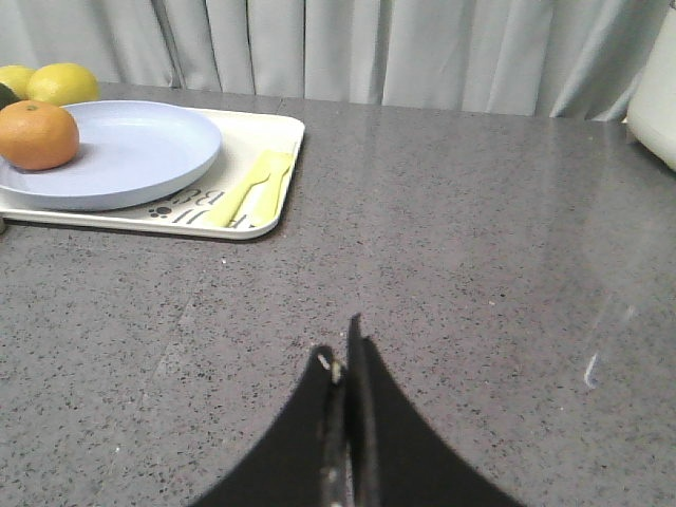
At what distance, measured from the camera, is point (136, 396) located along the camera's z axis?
30.7cm

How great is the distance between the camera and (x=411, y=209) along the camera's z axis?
50.7 cm

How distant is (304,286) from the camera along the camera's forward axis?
0.398 m

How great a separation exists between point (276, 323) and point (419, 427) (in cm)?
28.9

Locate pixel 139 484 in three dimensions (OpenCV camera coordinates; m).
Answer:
(-0.098, 0.122, 0.264)

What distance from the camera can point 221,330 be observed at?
0.353 m

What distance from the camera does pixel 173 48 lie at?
73.2cm

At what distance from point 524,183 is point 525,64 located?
226mm

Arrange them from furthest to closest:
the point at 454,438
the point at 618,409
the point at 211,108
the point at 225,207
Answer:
1. the point at 211,108
2. the point at 225,207
3. the point at 618,409
4. the point at 454,438

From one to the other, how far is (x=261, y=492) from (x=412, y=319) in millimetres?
321

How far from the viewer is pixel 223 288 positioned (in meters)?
0.388

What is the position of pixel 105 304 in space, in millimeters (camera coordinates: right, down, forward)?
(-161, 44, 367)

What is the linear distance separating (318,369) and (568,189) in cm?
53.2

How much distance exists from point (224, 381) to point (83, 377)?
0.275 feet

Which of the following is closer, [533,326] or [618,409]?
[618,409]

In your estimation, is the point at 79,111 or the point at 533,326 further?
the point at 79,111

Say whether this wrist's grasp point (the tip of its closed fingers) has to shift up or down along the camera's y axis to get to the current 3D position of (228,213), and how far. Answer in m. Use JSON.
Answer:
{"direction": "up", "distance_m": 0.057}

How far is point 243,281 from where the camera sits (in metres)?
0.397

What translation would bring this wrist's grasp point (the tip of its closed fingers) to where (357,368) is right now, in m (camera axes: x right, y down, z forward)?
(0.001, -0.008, -0.017)

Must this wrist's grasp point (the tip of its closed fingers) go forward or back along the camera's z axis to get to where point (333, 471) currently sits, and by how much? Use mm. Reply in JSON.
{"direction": "back", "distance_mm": 46}

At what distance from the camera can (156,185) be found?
0.456 metres

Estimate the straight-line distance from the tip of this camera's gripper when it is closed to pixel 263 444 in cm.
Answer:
4.3

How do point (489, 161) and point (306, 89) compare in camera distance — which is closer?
point (489, 161)

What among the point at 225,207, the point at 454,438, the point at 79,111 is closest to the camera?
the point at 454,438

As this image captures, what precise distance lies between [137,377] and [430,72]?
569mm

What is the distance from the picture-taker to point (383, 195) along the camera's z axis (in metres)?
0.526

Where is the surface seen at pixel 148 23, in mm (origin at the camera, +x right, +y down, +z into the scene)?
(-248, -290, 700)
